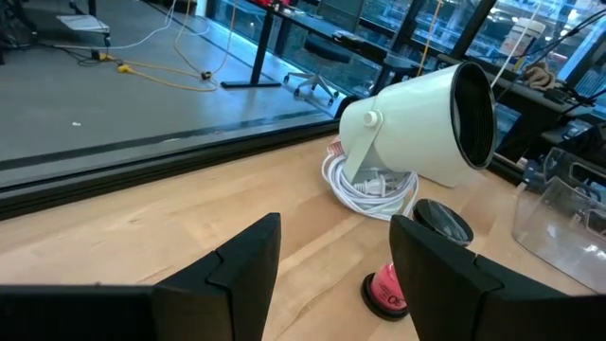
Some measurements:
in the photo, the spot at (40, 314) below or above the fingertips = Below
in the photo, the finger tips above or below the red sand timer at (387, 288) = Above
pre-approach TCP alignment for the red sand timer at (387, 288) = Right: 5.9 cm, down: 12.4 cm
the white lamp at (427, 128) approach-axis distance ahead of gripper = 19.6 cm
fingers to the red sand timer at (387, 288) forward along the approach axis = 11.4 cm
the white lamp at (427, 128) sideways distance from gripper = Right: 10.6 cm
